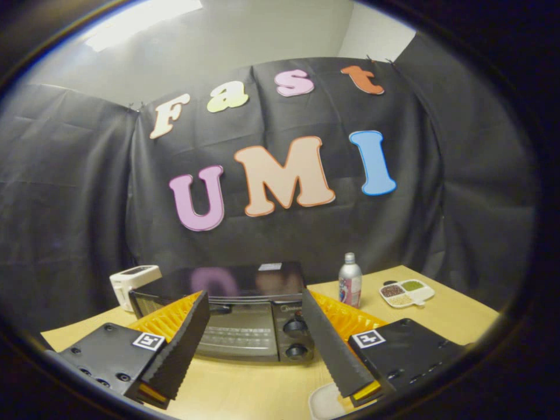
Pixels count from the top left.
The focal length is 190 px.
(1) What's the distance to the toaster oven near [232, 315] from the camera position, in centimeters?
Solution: 24.2 cm
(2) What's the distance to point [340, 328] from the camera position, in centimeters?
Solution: 8.3 cm
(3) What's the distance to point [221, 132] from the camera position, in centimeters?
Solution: 79.3 cm
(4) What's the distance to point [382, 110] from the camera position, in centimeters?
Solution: 66.6 cm
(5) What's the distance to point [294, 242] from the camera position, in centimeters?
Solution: 74.5 cm
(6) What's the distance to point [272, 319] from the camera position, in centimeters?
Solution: 23.7 cm
